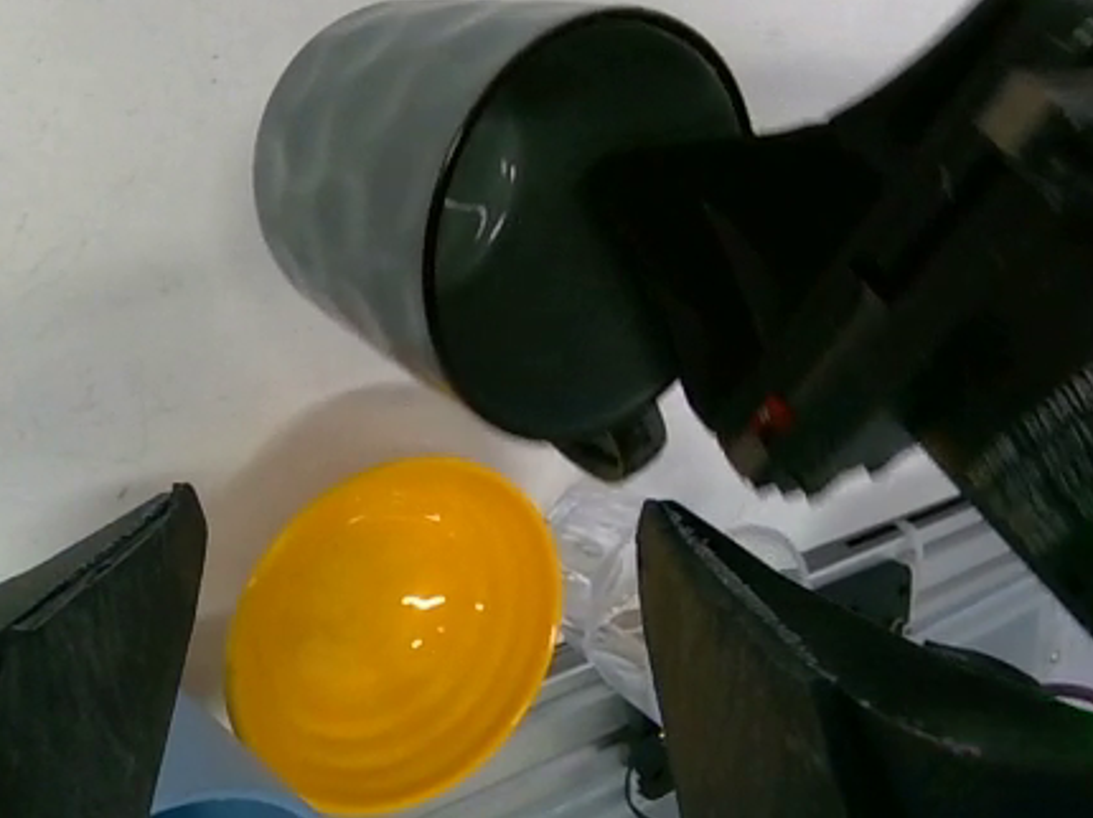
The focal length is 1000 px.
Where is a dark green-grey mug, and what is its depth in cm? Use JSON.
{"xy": [435, 135], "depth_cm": 17.6}
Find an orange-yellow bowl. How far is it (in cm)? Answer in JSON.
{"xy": [395, 618], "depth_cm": 36.5}
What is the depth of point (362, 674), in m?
0.36
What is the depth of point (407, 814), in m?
0.41
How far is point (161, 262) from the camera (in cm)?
31.8
